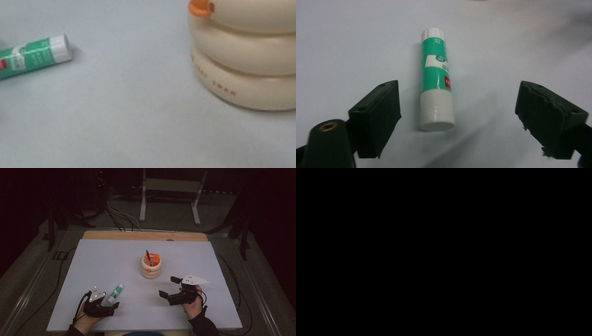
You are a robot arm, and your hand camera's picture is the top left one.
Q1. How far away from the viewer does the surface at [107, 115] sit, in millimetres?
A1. It's 255 millimetres away.

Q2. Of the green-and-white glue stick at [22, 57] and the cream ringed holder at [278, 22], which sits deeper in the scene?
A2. Looks like the green-and-white glue stick.

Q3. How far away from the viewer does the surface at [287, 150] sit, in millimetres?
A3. I'd estimate 216 millimetres.

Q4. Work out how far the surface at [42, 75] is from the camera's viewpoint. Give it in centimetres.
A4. Roughly 29.8 centimetres.

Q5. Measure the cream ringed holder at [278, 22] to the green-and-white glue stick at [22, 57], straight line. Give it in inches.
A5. It's about 8.3 inches.

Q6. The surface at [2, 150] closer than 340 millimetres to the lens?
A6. Yep.

